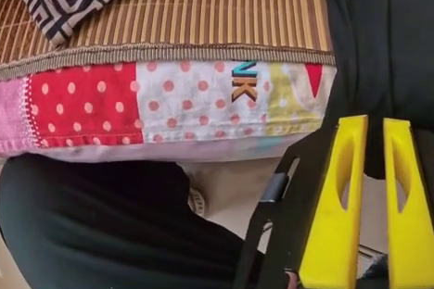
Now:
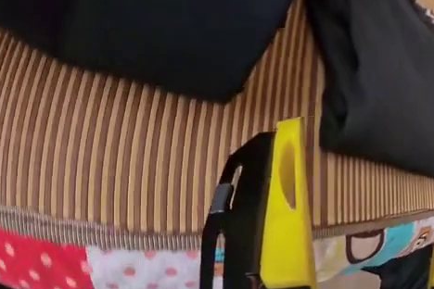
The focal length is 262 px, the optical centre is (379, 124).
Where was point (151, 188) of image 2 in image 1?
[192, 15]
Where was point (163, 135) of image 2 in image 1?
out of view
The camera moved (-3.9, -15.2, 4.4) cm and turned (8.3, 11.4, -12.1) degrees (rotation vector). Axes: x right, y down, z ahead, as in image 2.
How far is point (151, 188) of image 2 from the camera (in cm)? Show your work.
Match in image 1: (192, 15)
Lens distortion: too large to triangulate
Depth ≈ 12.6 cm
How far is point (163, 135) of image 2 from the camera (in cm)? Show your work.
Match in image 1: out of view, so can't triangulate
Depth ≈ 13.8 cm
